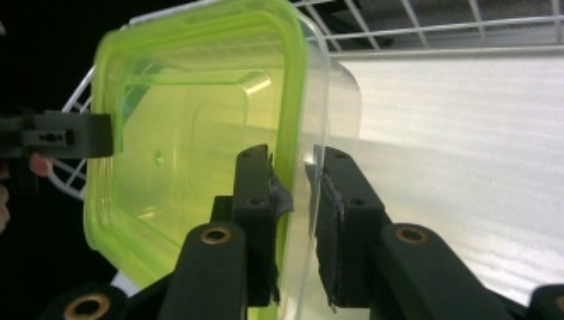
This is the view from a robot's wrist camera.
- How far from the camera would you say the container located at (189, 123) is? No need to be exact.
- That's 177 millimeters.
- In terms of distance from the camera, does the spot at (224, 274) exceed the spot at (316, 179)?
- No
- Which one's nearer, the spot at (222, 29) or the spot at (5, 172)?
- The spot at (222, 29) is in front.
- Need depth of the spot at (69, 70) from the camera. No need to be exact.
- 1080 millimeters or so.
